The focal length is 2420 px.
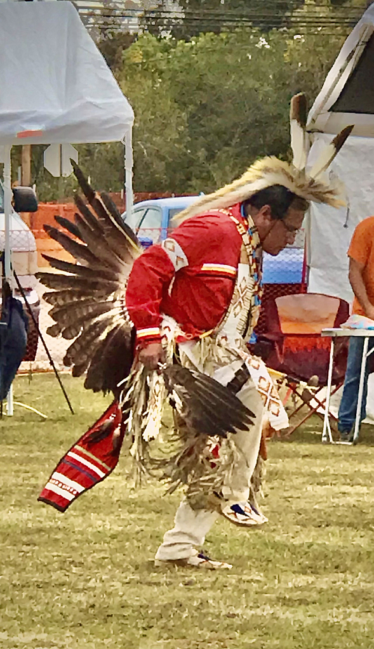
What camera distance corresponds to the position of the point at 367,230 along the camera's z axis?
1439 centimetres

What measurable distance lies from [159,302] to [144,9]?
51.4 m

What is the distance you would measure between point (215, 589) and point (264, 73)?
49674mm

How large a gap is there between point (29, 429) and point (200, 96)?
45510 mm

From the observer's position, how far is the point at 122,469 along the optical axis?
12475 mm

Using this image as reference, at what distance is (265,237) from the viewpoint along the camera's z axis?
851cm

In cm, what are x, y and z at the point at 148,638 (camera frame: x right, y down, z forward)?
(-11, 95, 729)

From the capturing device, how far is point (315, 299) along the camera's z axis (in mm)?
16468

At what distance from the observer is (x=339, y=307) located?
16.3 meters

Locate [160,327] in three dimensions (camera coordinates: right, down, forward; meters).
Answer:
(-0.09, 0.01, 8.17)

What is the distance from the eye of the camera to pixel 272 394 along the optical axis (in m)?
8.57

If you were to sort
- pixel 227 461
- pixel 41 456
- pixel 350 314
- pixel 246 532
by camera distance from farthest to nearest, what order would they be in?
pixel 350 314 > pixel 41 456 > pixel 246 532 > pixel 227 461

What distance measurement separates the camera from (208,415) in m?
8.00

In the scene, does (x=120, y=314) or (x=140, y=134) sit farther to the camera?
(x=140, y=134)

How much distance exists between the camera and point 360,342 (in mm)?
14445

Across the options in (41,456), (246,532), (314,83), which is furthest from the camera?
(314,83)

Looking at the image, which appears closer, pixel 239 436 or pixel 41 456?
pixel 239 436

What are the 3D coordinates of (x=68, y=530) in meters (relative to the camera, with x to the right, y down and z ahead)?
(-0.49, 0.86, 10.10)

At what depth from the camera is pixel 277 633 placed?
739cm

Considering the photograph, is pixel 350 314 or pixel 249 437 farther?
pixel 350 314

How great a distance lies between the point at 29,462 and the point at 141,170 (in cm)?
4622

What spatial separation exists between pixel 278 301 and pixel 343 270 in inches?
19.8

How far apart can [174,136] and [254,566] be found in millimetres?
50084
